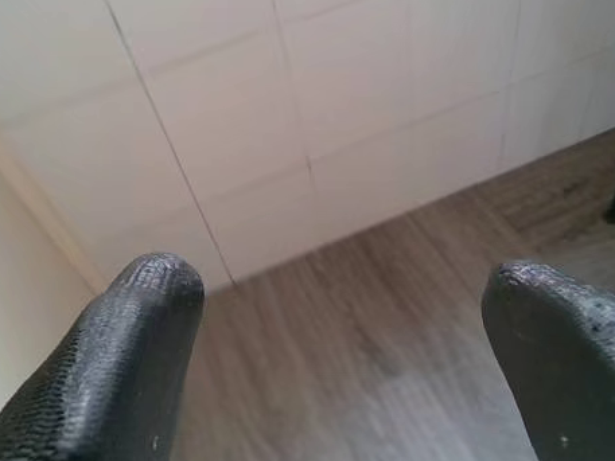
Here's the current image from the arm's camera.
<question>How far from the camera would you say pixel <614, 324> is?</question>
<answer>0.070 metres</answer>
<question>What's the camera depth reading for pixel <444, 453>?</question>
<answer>0.736 metres</answer>
<question>How far into the scene is pixel <390, 117>, counting from the camera?</question>
<answer>0.875 metres</answer>
